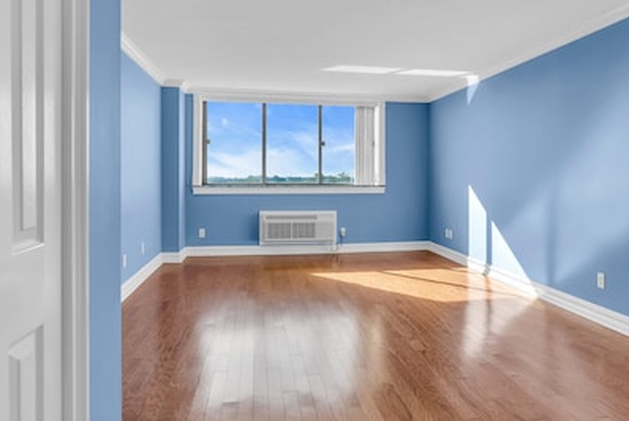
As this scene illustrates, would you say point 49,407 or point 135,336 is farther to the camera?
point 135,336

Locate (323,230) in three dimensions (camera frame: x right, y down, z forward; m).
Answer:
(0.14, 0.26, 6.77)

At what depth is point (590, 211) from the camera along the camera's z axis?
3.69 m

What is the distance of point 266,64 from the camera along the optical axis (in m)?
5.10

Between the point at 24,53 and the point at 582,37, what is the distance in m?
4.03

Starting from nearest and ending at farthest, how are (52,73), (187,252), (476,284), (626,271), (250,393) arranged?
(52,73), (250,393), (626,271), (476,284), (187,252)

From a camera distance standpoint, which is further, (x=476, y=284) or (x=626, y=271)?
(x=476, y=284)

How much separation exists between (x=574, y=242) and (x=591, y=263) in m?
0.25

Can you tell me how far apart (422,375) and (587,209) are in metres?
2.13

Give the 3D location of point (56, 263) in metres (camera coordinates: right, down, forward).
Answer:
(-0.64, 0.13, 1.25)

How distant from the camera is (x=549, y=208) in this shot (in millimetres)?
4220

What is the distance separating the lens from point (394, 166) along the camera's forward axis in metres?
7.04

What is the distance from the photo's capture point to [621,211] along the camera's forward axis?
3378 millimetres

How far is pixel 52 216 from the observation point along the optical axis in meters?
1.22

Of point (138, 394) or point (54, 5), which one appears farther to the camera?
point (138, 394)

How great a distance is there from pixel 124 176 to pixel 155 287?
3.94 feet

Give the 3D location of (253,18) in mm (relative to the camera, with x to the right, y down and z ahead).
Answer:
(-464, -1495, 3629)

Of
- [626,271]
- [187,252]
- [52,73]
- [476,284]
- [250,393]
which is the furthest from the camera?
[187,252]

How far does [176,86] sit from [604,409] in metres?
5.58

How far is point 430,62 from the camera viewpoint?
16.1 feet

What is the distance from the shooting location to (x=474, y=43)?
4.20 m

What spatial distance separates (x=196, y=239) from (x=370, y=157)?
2746 millimetres

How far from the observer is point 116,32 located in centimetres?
167
